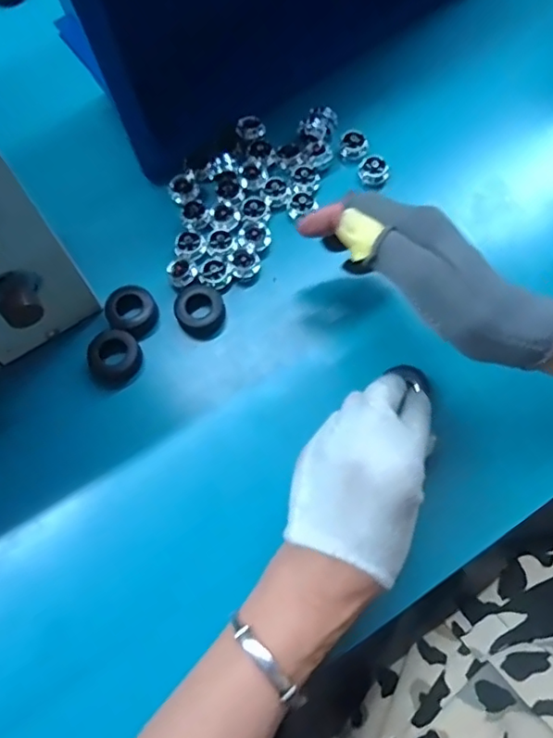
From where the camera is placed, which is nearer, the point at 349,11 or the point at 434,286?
the point at 434,286

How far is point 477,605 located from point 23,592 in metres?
0.325

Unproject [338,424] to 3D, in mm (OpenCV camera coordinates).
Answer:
(39, 34, 345)

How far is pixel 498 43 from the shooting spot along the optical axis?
1.985 feet

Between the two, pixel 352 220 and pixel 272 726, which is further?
pixel 352 220

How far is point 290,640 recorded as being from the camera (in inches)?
12.21

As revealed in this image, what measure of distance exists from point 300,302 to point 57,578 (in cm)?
26.7

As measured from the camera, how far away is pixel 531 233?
45.4 cm

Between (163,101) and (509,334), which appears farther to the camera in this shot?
(163,101)

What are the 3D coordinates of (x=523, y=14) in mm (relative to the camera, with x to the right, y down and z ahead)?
(260, -371, 593)

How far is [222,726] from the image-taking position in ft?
0.978

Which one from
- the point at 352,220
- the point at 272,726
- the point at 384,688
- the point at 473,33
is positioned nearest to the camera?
the point at 272,726

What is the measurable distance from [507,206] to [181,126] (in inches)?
18.16

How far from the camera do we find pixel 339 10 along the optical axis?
63.8 cm

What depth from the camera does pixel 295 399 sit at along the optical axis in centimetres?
42.1

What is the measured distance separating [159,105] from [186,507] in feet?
1.826

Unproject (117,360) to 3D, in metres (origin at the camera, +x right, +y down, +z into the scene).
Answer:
(-0.119, -0.006, 0.431)

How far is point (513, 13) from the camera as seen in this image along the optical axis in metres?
0.592

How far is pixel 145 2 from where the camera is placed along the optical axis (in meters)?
0.696

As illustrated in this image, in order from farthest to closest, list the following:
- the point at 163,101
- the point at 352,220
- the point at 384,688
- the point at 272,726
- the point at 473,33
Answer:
the point at 163,101, the point at 473,33, the point at 384,688, the point at 352,220, the point at 272,726

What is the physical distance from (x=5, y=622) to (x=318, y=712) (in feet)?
0.799

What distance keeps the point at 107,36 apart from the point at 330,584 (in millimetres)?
699

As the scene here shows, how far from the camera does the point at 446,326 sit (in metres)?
0.329
